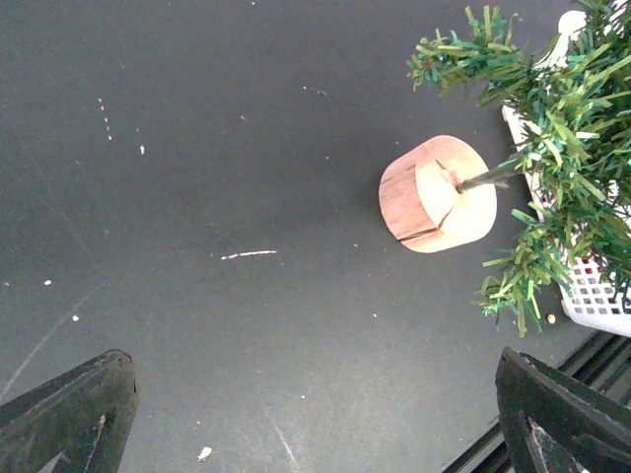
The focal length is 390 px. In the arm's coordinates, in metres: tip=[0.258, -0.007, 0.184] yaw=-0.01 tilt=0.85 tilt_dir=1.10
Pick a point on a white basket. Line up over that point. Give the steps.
White basket: pixel (593, 305)
Spot straight below the gripper: (197, 360)
Error right in the picture ≈ 0.379 m
Error up in the picture ≈ 0.054 m
Picture right, in the arm's axes = (cos(yaw), sin(yaw)) = (cos(-0.01), sin(-0.01)) = (1.000, -0.010)
Picture up, in the arm's axes = (-sin(yaw), cos(yaw)) = (0.010, 1.000)
Move = error right × picture right + error up × picture up = 0.379 × (1.000, -0.010) + 0.054 × (0.010, 1.000) = (0.380, 0.050) m
New position = tip + move = (0.258, -0.007) + (0.380, 0.050) = (0.638, 0.043) m
Distance to move = √(0.380² + 0.050²) = 0.383 m
Lined up to begin with (within 0.02 m)? 0.383 ≥ 0.02, so no
